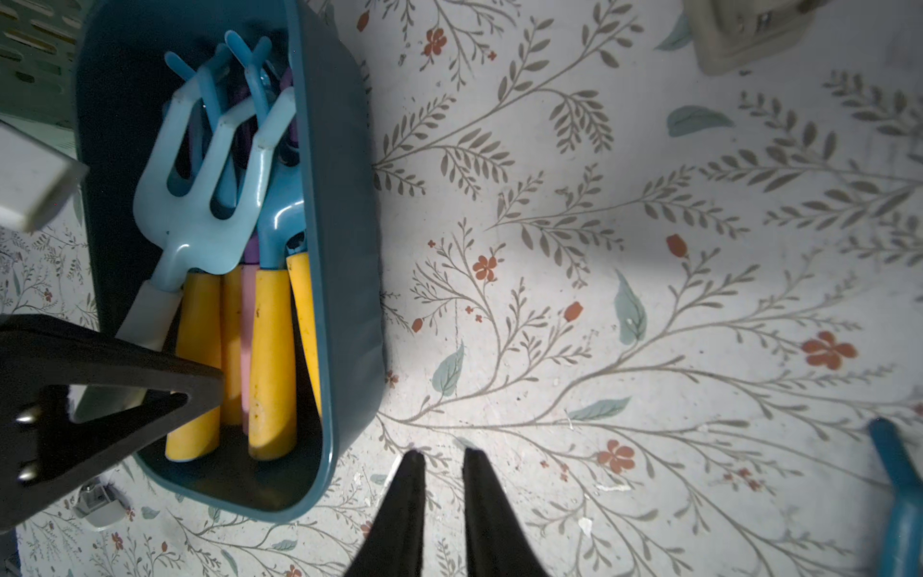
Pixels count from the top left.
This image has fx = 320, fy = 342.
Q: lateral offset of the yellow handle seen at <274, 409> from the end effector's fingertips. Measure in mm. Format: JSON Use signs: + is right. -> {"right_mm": -99}
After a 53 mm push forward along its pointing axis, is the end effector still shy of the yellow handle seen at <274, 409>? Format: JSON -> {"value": true}
